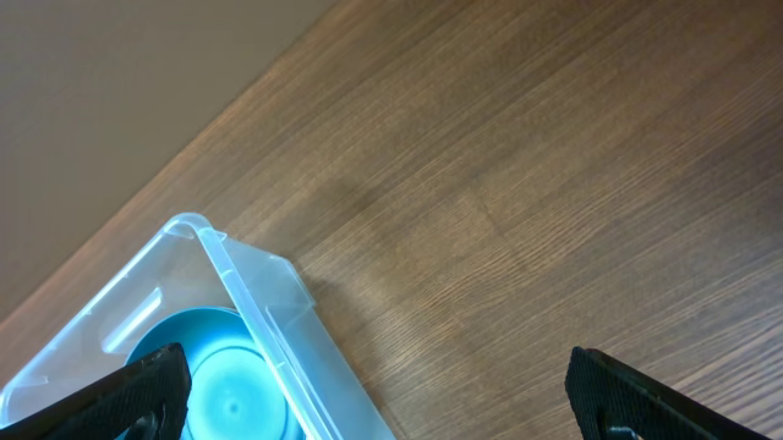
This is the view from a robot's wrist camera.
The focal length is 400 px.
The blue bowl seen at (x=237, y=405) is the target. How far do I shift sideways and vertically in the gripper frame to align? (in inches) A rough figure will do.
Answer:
6 inches left / 10 inches down
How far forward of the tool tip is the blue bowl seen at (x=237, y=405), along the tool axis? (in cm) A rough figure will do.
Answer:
20 centimetres
